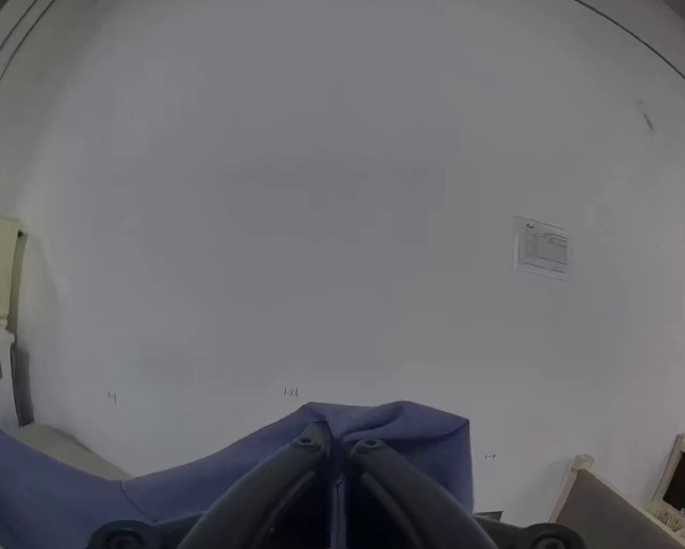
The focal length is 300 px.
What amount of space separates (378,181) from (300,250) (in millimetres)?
292

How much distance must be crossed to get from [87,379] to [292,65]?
1.247 m

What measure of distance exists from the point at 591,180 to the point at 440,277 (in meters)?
0.817

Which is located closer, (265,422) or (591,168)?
(265,422)

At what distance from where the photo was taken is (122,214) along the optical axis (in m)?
0.768

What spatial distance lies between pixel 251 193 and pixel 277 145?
0.164 meters

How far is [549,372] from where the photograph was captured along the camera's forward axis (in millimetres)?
791

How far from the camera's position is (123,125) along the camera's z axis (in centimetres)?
78.9

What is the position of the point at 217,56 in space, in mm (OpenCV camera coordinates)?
(-439, -782, 827)

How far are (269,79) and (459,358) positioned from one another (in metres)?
1.038

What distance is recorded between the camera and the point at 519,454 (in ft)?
2.487

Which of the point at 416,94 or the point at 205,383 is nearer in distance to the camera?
the point at 205,383

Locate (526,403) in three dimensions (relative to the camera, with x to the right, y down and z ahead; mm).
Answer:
(593, 403, 777)

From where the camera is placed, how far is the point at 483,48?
0.912m

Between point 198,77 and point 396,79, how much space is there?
67.3 centimetres

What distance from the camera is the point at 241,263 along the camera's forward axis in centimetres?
77.5

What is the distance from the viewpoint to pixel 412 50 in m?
0.877

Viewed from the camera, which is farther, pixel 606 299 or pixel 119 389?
pixel 606 299

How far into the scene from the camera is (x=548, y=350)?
2.620 feet

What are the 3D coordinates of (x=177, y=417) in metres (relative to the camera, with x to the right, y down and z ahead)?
(-0.488, 0.411, 0.726)

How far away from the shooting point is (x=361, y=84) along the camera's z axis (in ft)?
2.772
